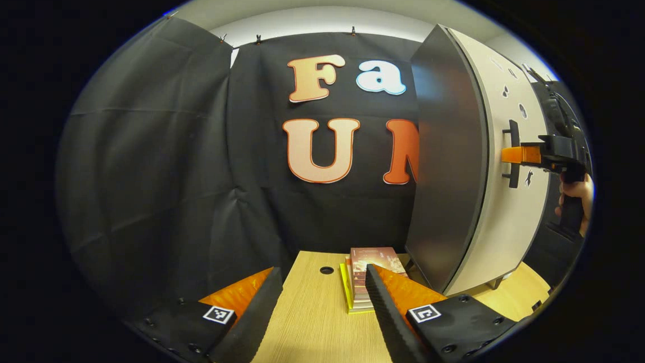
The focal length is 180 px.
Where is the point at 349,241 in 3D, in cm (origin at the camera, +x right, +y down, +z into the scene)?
(13.7, 34.1, 85.1)

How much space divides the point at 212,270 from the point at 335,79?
45.82 inches

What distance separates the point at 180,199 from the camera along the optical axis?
513 mm

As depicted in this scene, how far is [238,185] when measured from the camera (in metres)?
0.784

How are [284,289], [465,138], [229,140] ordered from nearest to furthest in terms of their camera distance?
[465,138], [284,289], [229,140]

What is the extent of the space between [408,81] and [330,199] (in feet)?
2.633

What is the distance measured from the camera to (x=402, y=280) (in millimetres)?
105

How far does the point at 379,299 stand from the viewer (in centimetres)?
9.0

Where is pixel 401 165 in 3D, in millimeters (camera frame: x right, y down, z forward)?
(350, -83, 744)

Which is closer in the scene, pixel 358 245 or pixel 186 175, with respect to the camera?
pixel 186 175

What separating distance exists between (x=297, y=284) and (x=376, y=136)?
764mm

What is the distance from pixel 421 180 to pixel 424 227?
18.8 centimetres

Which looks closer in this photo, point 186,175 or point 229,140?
point 186,175

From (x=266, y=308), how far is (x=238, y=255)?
0.816 m

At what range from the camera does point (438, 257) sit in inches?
14.74

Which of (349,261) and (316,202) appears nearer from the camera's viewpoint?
(349,261)

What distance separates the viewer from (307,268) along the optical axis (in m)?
0.681

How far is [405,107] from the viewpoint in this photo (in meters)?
0.731

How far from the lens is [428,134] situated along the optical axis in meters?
0.503

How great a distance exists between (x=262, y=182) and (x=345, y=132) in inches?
18.66

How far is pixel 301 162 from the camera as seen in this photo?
2.662 feet

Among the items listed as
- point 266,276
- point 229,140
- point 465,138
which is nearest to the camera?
point 266,276

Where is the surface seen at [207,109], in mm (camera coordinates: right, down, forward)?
(-504, -367, 613)
